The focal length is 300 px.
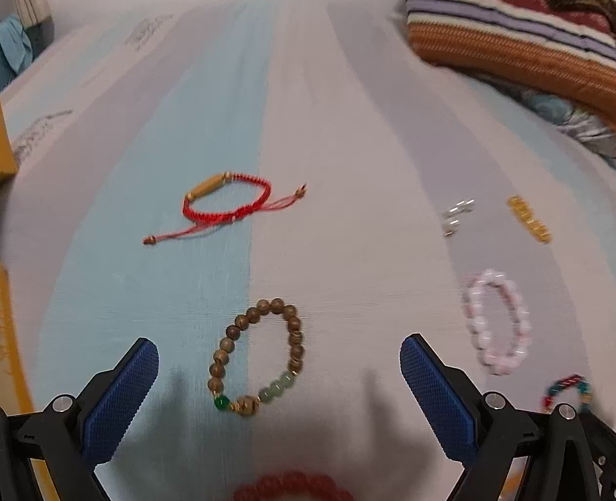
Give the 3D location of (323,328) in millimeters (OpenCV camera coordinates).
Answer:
(10, 46, 171)

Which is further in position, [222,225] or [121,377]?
[222,225]

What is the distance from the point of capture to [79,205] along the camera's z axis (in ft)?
0.685

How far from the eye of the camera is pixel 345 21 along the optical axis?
2.174ft

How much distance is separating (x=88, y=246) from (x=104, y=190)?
65mm

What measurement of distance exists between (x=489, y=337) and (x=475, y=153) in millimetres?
254

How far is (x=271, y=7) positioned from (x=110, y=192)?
85.8 centimetres

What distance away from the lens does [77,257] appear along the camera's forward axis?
0.178 meters

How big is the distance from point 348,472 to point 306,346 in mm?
76

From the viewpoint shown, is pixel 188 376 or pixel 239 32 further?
pixel 239 32

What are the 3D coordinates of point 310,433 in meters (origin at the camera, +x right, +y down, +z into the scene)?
(0.004, 0.095, 0.136)

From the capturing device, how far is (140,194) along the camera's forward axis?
222 mm

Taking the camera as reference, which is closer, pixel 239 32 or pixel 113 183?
pixel 113 183

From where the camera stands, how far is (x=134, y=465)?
11.0 centimetres

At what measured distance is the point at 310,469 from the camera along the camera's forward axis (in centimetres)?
12.4

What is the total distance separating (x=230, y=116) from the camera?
1.032 feet

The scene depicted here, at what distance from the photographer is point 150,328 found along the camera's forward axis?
0.157 m

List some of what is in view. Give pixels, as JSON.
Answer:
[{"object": "red cord bracelet", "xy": [228, 204]}, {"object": "brown wooden bead bracelet", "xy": [259, 357]}]
